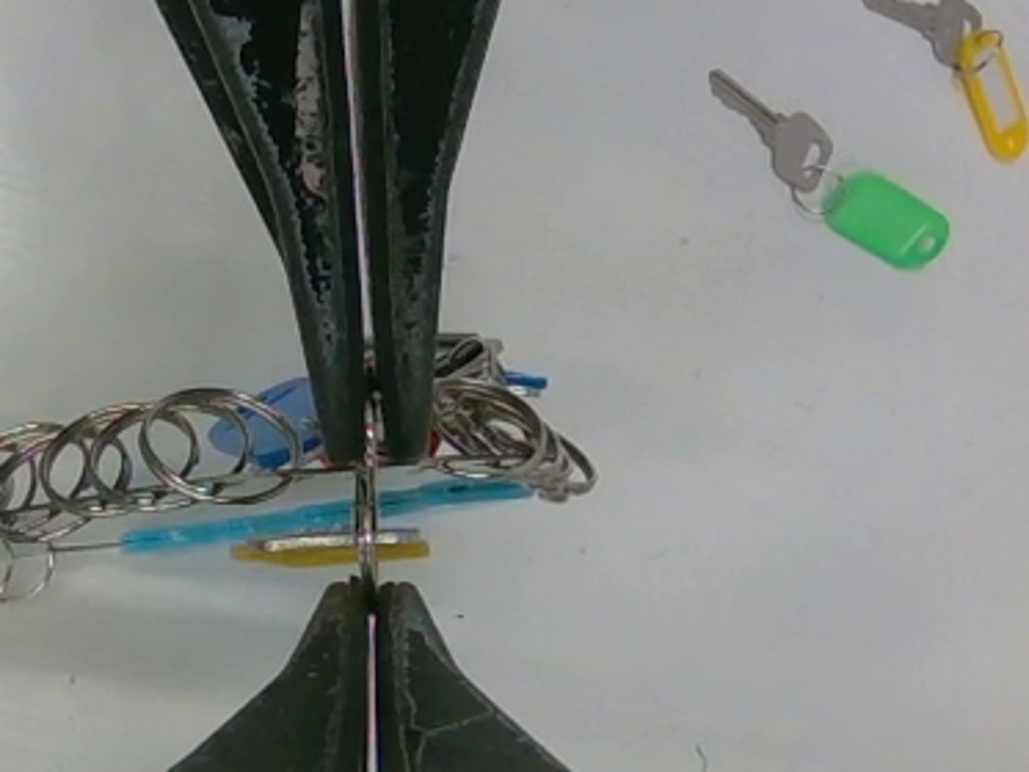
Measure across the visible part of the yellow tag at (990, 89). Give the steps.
True size ≈ 4.8 cm
Opposite edges: (972, 33), (1014, 158)
Size in pixels = √((1014 − 972)² + (158 − 33)²) = 132 px
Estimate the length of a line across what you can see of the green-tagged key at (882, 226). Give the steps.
True size ≈ 2.2 cm
Opposite edges: (869, 249), (904, 190)
Size in pixels = √((904 − 869)² + (249 − 190)²) = 69 px
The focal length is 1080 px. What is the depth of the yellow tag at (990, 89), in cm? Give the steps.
Distance = focal length × true size / size in pixels = 1080 × 4.8 / 132 = 39.3 cm
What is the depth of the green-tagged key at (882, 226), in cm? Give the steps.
Distance = focal length × true size / size in pixels = 1080 × 2.2 / 69 = 34.4 cm
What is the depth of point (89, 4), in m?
0.283
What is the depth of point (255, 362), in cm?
29.8
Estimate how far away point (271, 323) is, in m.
0.299
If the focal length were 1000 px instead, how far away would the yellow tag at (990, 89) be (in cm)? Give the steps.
Distance = focal length × true size / size in pixels = 1000 × 4.8 / 132 = 36.4 cm
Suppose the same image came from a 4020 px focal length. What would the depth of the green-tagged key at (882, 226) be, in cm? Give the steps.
Distance = focal length × true size / size in pixels = 4020 × 2.2 / 69 = 128.2 cm
